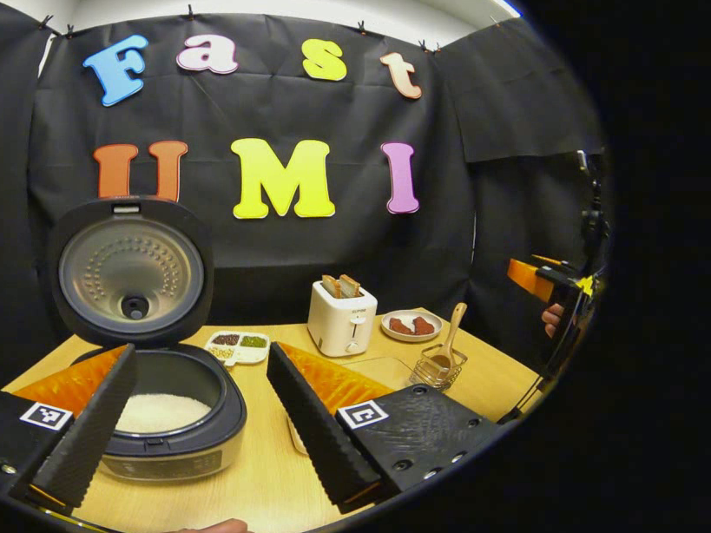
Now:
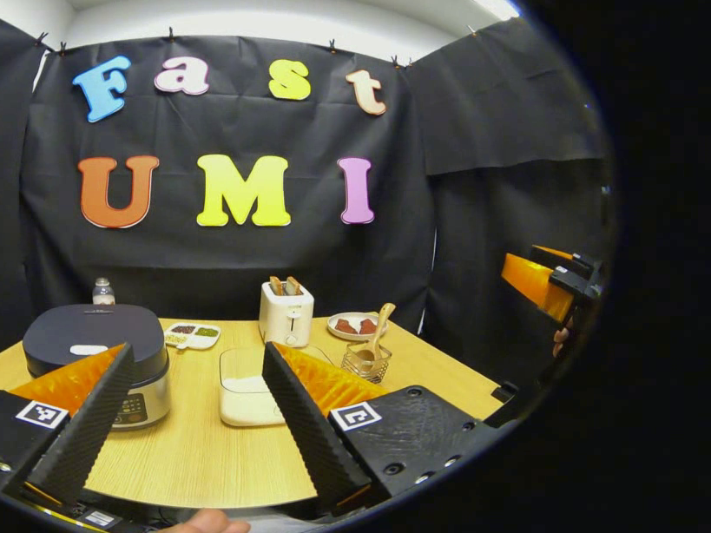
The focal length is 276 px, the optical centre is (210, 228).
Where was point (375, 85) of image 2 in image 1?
[409, 68]
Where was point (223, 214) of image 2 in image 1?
[262, 205]
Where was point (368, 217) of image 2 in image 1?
[413, 206]
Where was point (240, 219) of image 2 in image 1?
[281, 210]
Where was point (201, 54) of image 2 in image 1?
[226, 32]
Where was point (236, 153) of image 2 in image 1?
[273, 137]
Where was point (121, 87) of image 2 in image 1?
[139, 67]
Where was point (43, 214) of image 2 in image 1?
[56, 211]
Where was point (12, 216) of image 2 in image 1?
[21, 214]
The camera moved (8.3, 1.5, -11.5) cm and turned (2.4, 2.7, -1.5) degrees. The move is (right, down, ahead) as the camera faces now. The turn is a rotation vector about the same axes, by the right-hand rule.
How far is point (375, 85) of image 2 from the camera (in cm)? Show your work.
In image 1: (409, 68)
Lens distortion: too large to triangulate
Estimated depth ≈ 98.5 cm
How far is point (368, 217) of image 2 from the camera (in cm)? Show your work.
In image 1: (413, 206)
Lens distortion: too large to triangulate
Estimated depth ≈ 98.2 cm
